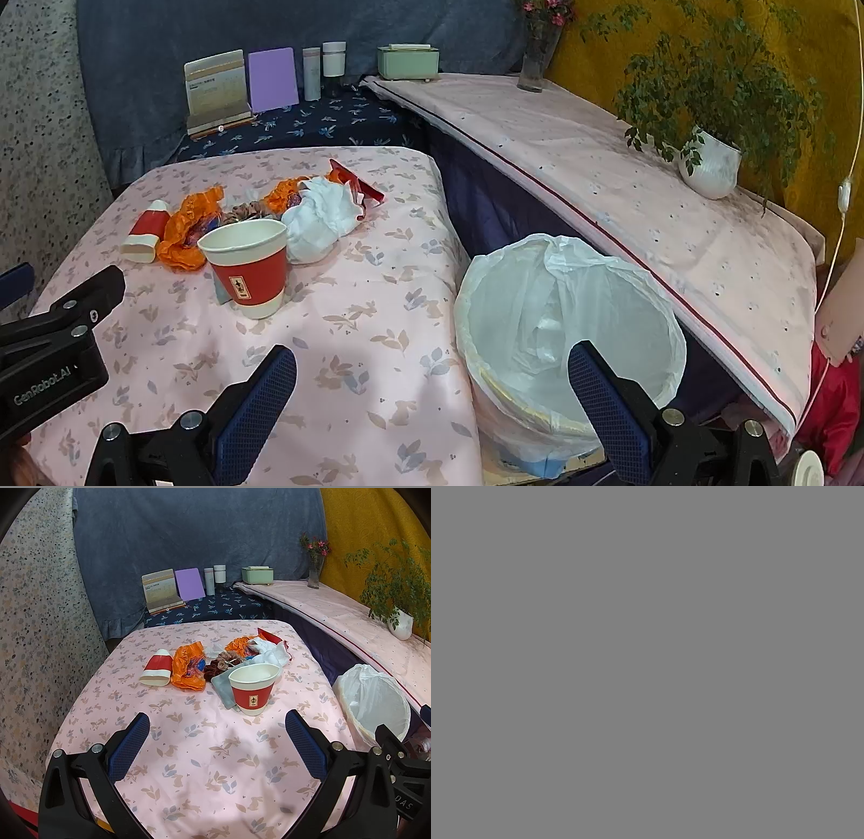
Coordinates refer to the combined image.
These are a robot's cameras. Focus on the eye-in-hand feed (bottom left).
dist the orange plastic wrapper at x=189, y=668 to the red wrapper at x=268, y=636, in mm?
234 millimetres
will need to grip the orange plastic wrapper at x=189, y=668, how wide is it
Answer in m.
0.080 metres
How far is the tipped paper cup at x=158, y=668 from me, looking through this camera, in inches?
14.4 inches
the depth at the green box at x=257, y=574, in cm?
93.0 centimetres
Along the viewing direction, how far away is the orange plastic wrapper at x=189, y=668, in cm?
40.6 centimetres
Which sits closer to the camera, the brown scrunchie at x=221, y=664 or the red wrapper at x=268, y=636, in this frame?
the brown scrunchie
